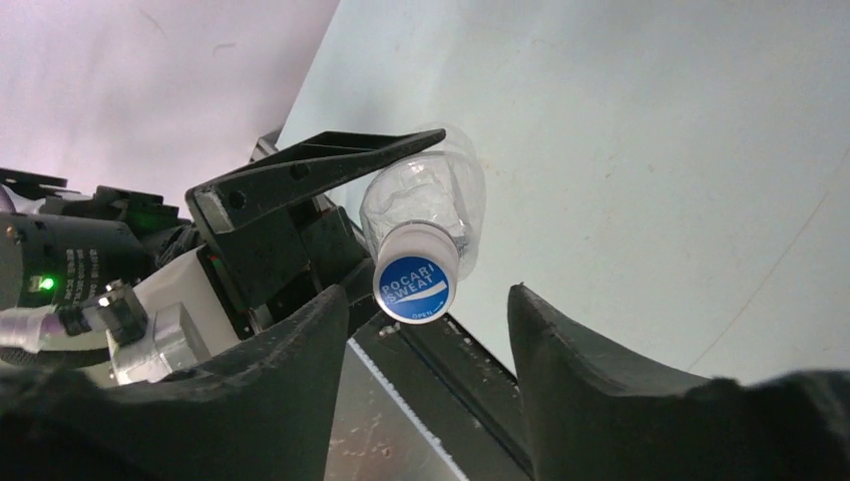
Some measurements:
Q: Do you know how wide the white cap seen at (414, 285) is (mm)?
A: approx. 28 millimeters
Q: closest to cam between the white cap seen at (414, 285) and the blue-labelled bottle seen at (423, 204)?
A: the white cap
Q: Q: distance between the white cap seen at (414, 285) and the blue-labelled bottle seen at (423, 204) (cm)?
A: approx. 4.8 centimeters
